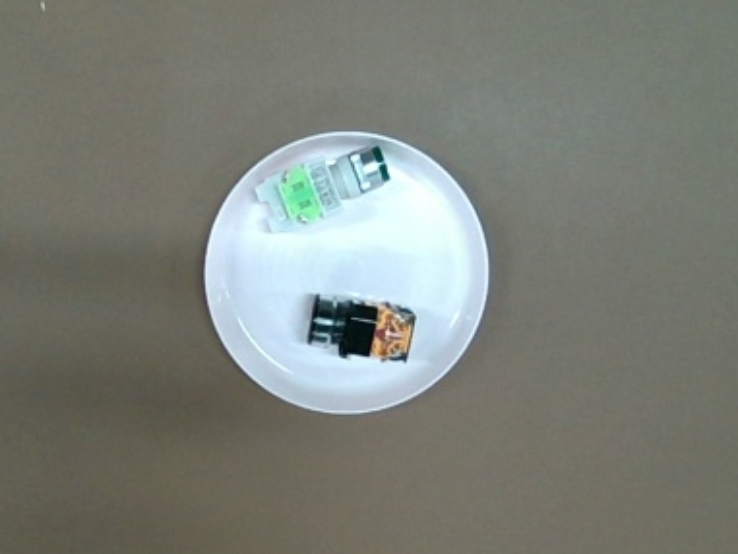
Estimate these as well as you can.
1. Would you say point <661, 128> sits under 8 inches away from the camera? Yes or no?
no
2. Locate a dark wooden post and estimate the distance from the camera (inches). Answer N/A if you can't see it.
N/A
3. Find a plate and give the pixel. Answer N/A if you can't see it.
<258, 322>
4. Depth estimate for point <403, 405>, please. Use inches. Leave out the unit.
20.5
